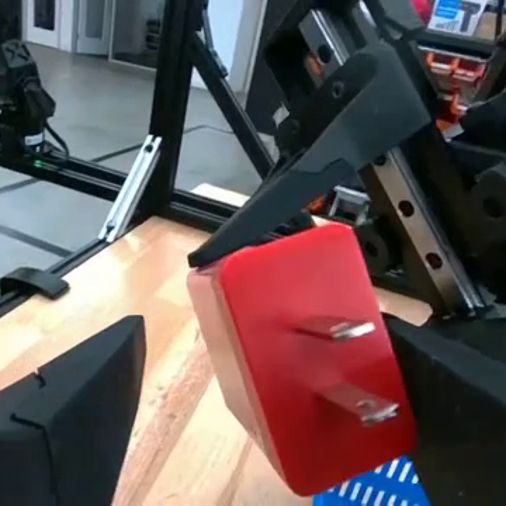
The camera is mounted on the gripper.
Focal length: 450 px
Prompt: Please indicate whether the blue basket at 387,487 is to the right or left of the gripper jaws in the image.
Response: Right.

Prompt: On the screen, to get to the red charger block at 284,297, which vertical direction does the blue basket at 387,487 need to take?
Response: Up.

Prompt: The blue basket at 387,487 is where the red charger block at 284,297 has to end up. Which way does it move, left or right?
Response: Right.

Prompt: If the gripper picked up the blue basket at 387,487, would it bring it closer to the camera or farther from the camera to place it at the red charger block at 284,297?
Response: Closer.

